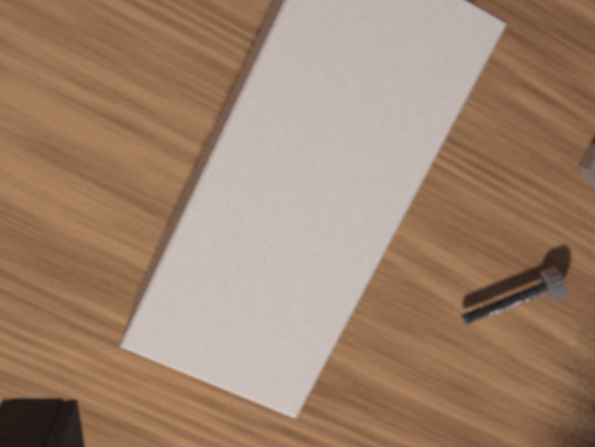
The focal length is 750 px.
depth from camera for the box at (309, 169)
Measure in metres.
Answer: 0.216m.
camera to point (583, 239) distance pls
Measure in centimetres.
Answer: 28.2cm.
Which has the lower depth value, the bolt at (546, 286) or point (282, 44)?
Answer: Point (282, 44).
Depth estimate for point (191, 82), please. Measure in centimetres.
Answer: 25.3cm.
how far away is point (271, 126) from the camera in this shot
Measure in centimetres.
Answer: 21.2cm.
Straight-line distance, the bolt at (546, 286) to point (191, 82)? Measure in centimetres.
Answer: 14.8cm.
